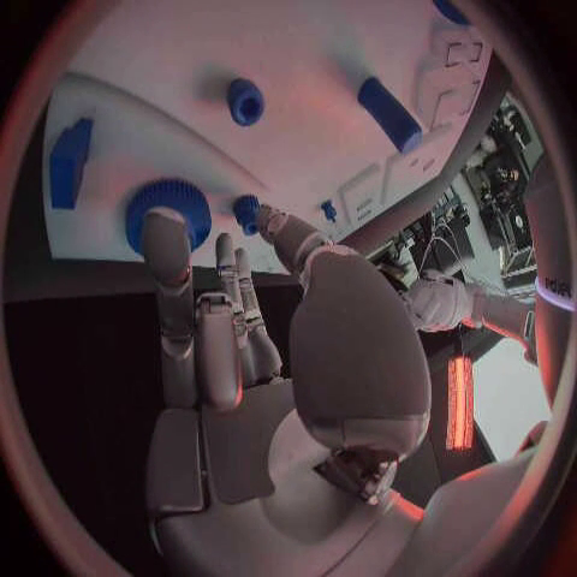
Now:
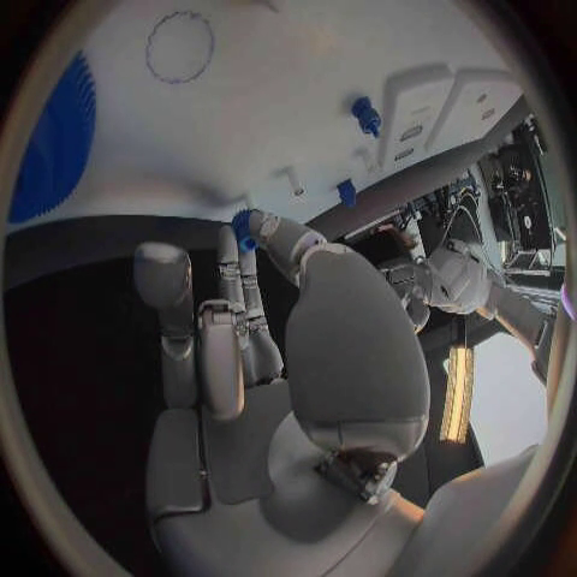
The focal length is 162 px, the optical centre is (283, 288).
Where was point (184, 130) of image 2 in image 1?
[234, 232]
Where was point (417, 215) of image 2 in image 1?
[409, 243]
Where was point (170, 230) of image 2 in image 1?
[210, 278]
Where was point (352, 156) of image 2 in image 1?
[327, 225]
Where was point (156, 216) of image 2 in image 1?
[206, 270]
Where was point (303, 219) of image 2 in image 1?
hidden
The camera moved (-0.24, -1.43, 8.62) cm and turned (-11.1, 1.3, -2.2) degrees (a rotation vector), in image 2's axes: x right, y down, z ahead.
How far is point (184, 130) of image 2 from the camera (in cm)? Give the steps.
Match in image 1: (234, 232)
Lens distortion: too large to triangulate
Depth ≈ 5.4 cm
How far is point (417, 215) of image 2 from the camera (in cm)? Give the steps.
Match in image 1: (409, 243)
Lens distortion: too large to triangulate
Depth ≈ 94.6 cm
